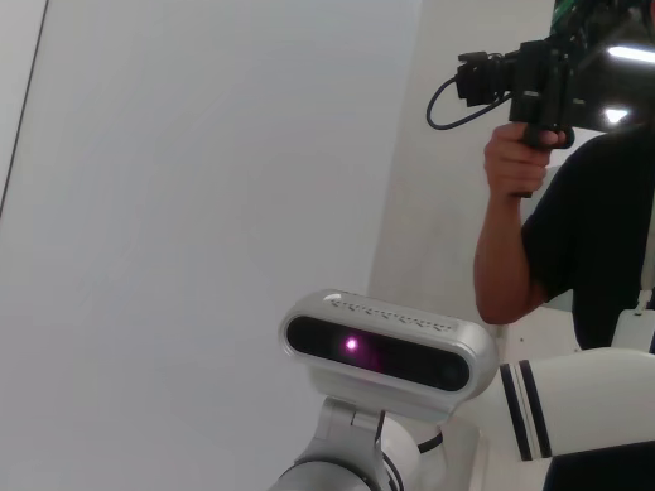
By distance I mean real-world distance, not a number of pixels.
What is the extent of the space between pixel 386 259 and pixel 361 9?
929 mm

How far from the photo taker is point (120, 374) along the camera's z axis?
0.768m

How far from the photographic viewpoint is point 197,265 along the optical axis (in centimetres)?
78.2

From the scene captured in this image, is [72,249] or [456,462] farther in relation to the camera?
[456,462]

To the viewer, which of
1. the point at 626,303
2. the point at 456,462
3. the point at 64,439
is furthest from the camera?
the point at 456,462

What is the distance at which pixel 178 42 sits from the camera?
0.794 meters

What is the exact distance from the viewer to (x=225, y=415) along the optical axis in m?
0.777

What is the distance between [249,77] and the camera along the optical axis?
799 mm

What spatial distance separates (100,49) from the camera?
78.6 cm

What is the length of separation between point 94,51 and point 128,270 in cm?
22.9

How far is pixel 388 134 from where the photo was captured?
81.4 cm

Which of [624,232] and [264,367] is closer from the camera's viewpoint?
[264,367]

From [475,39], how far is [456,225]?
0.426 m

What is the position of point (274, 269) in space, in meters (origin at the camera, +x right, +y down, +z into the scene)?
(-0.055, 0.025, 0.791)

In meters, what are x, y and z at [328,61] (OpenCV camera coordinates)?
(0.001, -0.195, 0.810)

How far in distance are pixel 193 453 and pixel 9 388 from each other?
0.192 meters

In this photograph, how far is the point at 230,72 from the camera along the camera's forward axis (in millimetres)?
798
